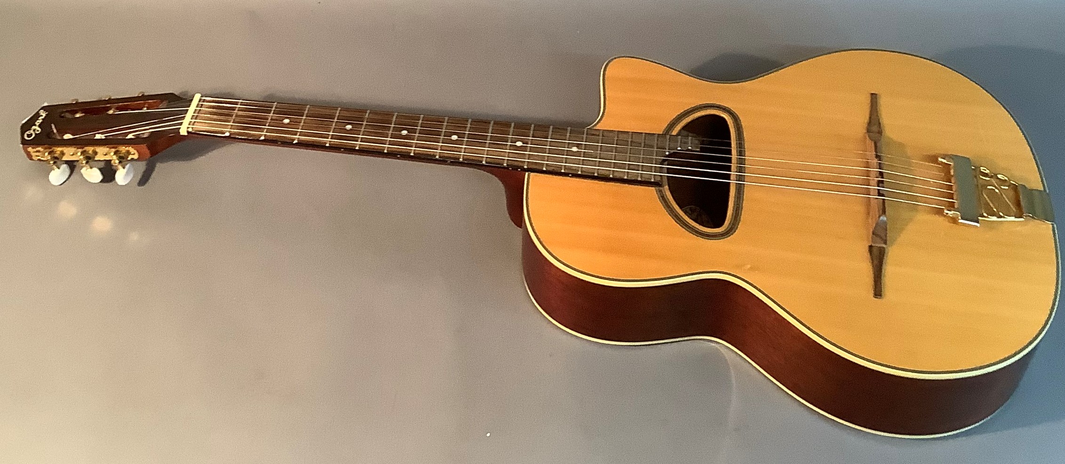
Planning a pinch grasp on the guitar neck seen at (442, 137): how wide is it?
Answer:
~42 mm
I'm curious how long the acoustic guitar is.
Answer:
~981 mm
The guitar neck seen at (442, 137), length end to end?
Answer:
~508 mm
